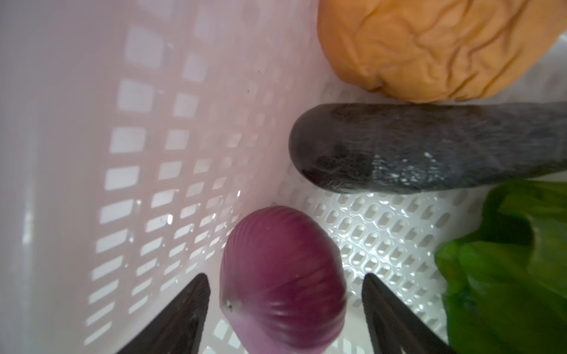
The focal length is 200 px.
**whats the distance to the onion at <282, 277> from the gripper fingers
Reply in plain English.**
The separation between the fingertips and the onion at <282, 277> measures 1.5 cm.

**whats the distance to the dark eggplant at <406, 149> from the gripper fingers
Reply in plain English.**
The separation between the fingertips and the dark eggplant at <406, 149> measures 7.8 cm.

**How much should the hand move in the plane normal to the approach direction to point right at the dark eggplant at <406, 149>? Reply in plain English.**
In the gripper's own frame, pointing the fingers straight at the dark eggplant at <406, 149> calls for a shift of 4.7 cm to the right and 6.2 cm up.

